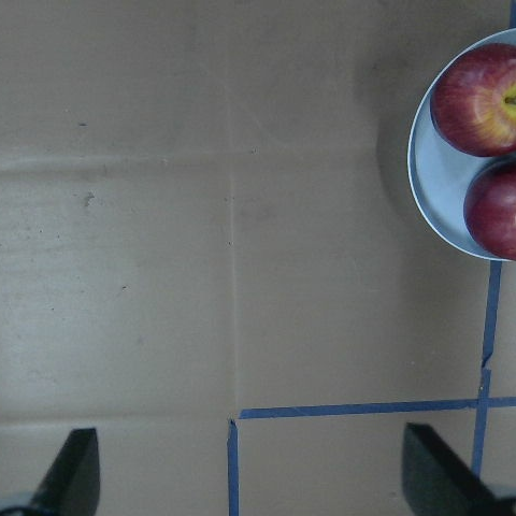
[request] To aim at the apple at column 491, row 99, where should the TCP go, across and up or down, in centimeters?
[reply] Right 17.5 cm, then up 14.6 cm
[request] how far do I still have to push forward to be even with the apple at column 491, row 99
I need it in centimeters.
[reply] 19.1 cm
